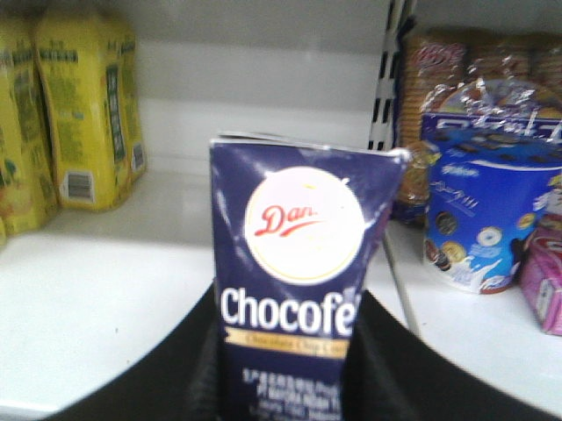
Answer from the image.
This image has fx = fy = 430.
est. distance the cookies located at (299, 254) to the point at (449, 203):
25.1 centimetres
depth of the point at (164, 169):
53.0 centimetres
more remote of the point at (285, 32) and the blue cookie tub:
the point at (285, 32)
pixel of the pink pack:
(544, 281)
